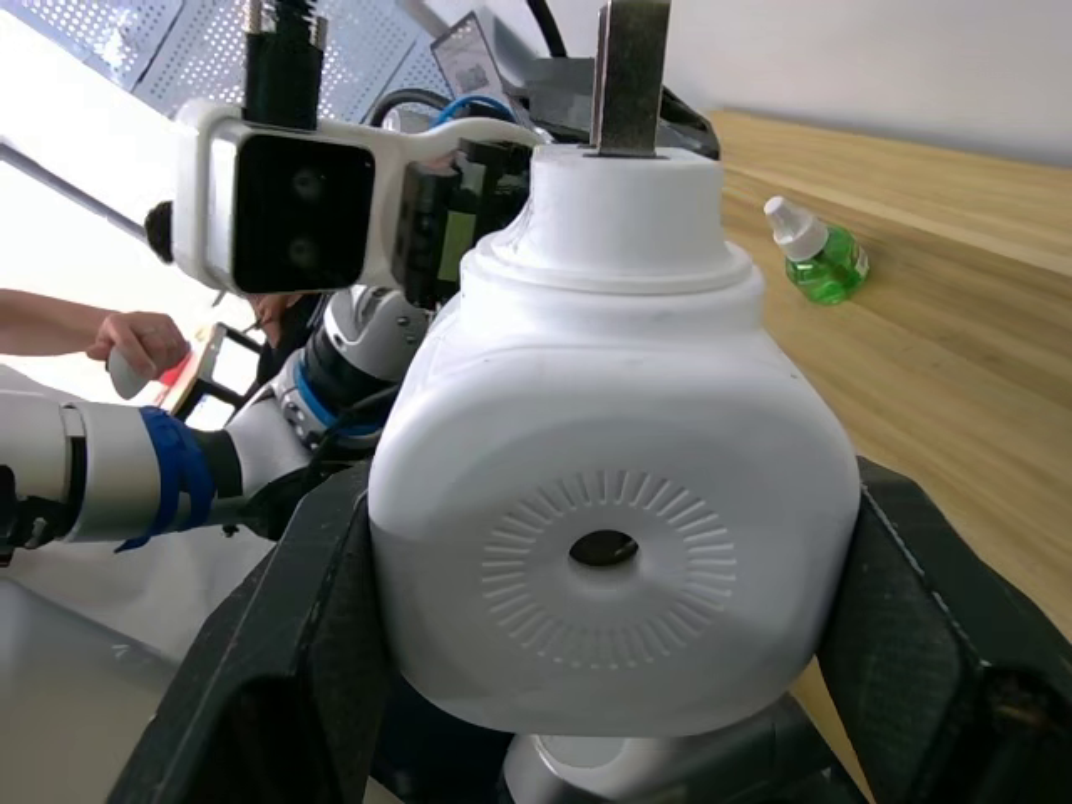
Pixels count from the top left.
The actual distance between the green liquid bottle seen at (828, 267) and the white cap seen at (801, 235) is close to 2.8 cm.
